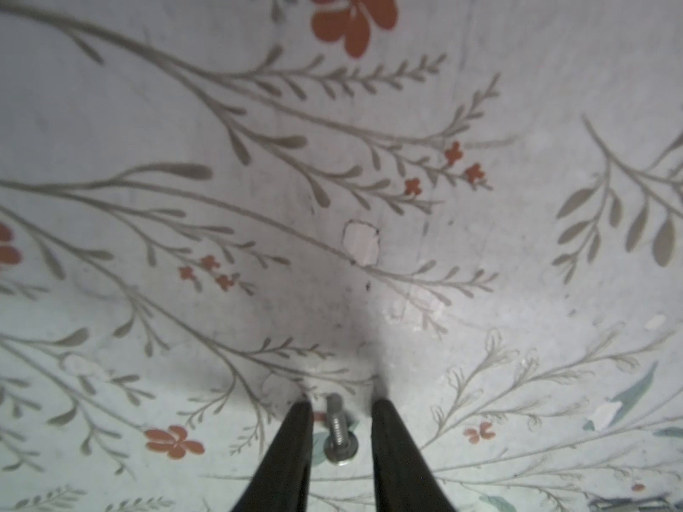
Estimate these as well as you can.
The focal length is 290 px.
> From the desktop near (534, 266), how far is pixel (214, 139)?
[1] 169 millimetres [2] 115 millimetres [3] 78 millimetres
3
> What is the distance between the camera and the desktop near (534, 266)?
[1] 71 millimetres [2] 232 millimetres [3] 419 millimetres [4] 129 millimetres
1
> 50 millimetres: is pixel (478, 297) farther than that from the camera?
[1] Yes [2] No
1
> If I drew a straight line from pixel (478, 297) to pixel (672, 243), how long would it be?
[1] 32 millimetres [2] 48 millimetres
2
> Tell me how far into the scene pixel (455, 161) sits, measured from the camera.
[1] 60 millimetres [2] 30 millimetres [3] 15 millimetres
1
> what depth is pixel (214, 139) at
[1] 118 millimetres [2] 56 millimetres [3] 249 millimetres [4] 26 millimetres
2
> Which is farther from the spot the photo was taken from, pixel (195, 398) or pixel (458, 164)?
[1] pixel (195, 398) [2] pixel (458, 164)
1
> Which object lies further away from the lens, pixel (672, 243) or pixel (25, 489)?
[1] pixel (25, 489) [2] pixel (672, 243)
1
